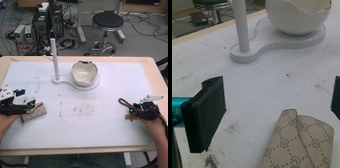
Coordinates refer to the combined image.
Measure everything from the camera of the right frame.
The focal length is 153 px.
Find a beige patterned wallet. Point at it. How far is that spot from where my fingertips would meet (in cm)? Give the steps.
Where the fingertips would meet: at (278, 94), depth ≈ 11.4 cm
Beige patterned wallet: at (299, 142), depth ≈ 13.9 cm
Ahead = object depth - fingertip depth = 13.9 - 11.4 = 2.5 cm
Right of the fingertips ≈ 2.1 cm
Down from the fingertips ≈ 4.6 cm
Straight-line distance = sqrt(ahead^2 + right^2 + down^2) = sqrt(2.5^2 + 2.1^2 + 4.6^2) = 5.6 cm
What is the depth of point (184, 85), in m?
0.241
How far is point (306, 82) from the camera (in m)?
0.245
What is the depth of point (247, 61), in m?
0.283
